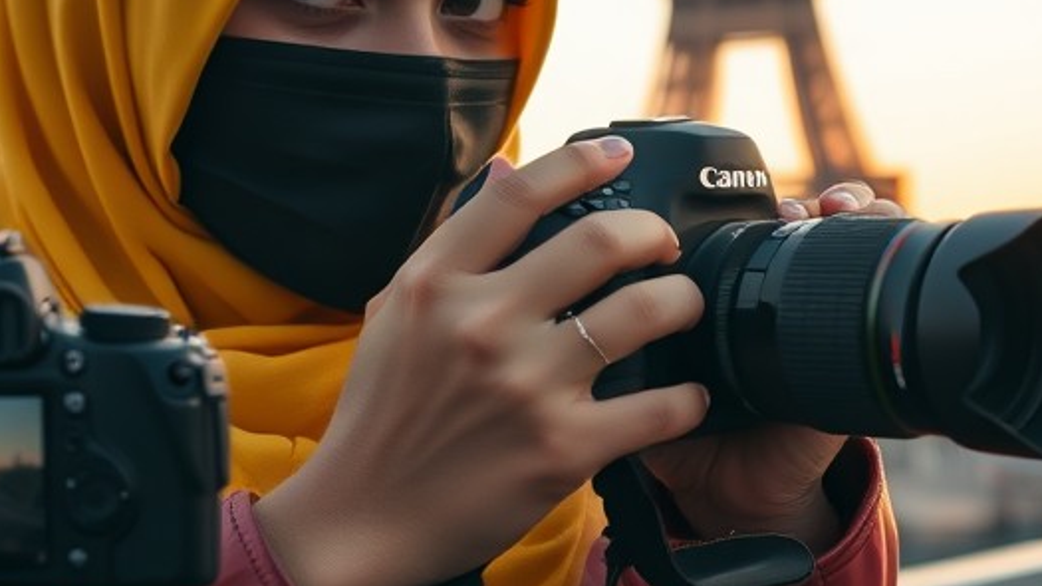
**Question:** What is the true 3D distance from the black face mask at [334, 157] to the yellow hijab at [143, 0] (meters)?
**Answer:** 0.10

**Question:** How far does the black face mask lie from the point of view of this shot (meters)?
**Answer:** 1.36

